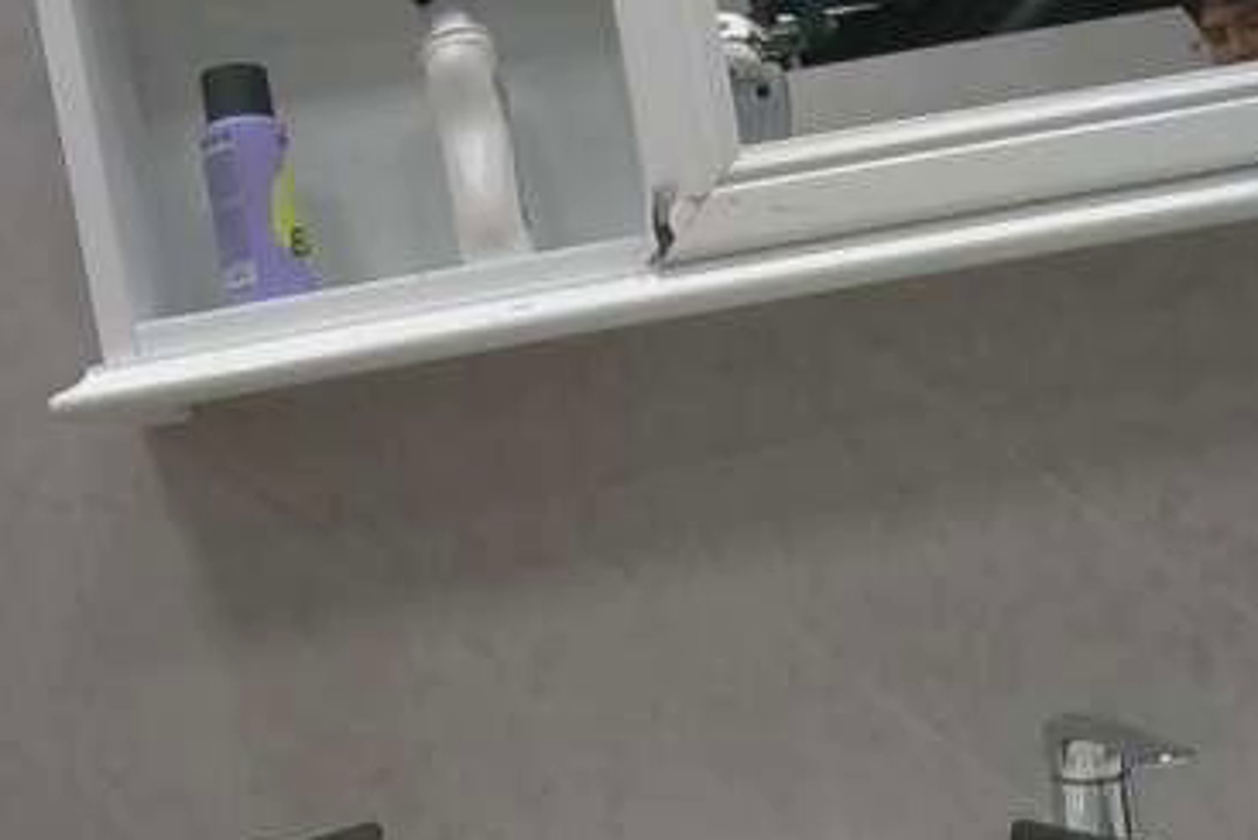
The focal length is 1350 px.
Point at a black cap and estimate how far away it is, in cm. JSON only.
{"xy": [238, 90], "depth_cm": 66.1}
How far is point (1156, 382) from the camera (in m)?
0.769
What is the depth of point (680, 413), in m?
0.760
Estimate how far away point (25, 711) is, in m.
0.760
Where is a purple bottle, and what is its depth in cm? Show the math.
Location: (262, 245)
Edges: (233, 63), (272, 297)
Size in pixels = sqrt((272 - 233)^2 + (297 - 63)^2) = 237 px
Actual size ≈ 11.6 cm
Distance = focal length * actual size / size in pixels = 1350 * 11.6 / 237 = 66.1 cm
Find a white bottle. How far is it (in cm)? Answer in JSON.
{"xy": [461, 60], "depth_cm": 66.6}
